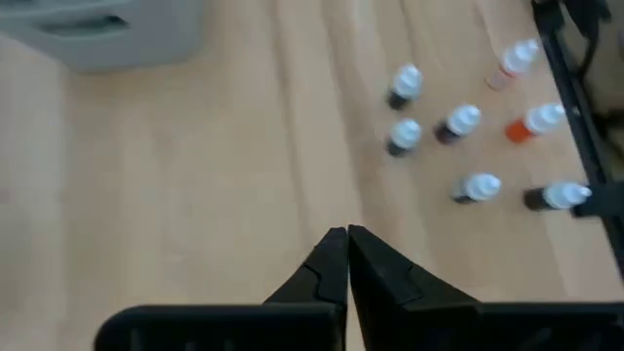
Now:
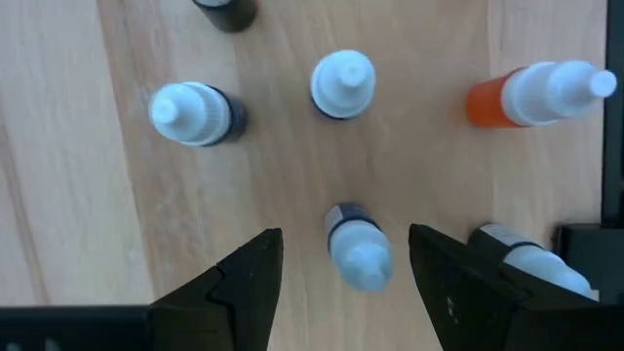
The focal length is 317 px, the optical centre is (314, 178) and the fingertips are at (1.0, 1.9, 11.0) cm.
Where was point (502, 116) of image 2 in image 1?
[526, 130]
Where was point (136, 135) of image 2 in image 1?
[358, 154]
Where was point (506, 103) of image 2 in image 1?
[527, 123]
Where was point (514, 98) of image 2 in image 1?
[530, 120]
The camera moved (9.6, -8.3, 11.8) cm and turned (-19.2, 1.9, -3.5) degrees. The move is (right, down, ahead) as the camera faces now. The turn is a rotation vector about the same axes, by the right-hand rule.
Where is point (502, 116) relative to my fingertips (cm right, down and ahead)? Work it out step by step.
Same point in image 1: (526, 130)
Lens distortion: small
With the camera's turn undone = (526, 130) rotated by (19.2, -1.9, 3.5) degrees = (539, 28)
Parallax in y = 28 − 116 = -88 px
Pixels from centre = 28 − 178 = -150 px
Depth = (focal length × move down − pixels from centre × move ahead) ÷ parallax = (317 × (-8.3) − (-150) × 11.8) ÷ (-88) = (-2631.1 − (-1770)) ÷ (-88) = -861.1 ÷ (-88) = 9.8 cm
Right of the camera = (x − centre x) × depth ÷ focal length = (502 − 314) × 9.8 ÷ 317 = 5.8 cm
Down from the camera = (y − centre y) × depth ÷ focal length = (116 − 178) × 9.8 ÷ 317 = -1.9 cm
Offset = (right, down, depth) − fingertips = (5.8, -1.9, 9.8) − (1.0, 1.9, 11.0) = (4.8, -3.8, -1.2) cm
Would the fingertips close on that exact spot? no
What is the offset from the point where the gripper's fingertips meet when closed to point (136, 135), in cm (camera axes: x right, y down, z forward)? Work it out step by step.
Same point in image 1: (358, 154)
Lens distortion: small
With the camera's turn undone = (358, 154) rotated by (19.2, -1.9, 3.5) degrees = (355, 43)
Parallax in x = 355 − 136 = 219 px
Pixels from centre = 355 − 314 = 41 px
Depth = (focal length × move right − pixels from centre × move ahead) ÷ parallax = (317 × 9.6 − 41 × 11.8) ÷ 219 = (3043.2 − 483.8) ÷ 219 = 2559.4 ÷ 219 = 11.7 cm
Right of the camera = (x − centre x) × depth ÷ focal length = (136 − 314) × 11.7 ÷ 317 = -6.6 cm
Down from the camera = (y − centre y) × depth ÷ focal length = (135 − 178) × 11.7 ÷ 317 = -1.6 cm
Offset = (right, down, depth) − fingertips = (-6.6, -1.6, 11.7) − (1.0, 1.9, 11.0) = (-7.6, -3.5, 0.7) cm
Would the fingertips close on that exact spot? no
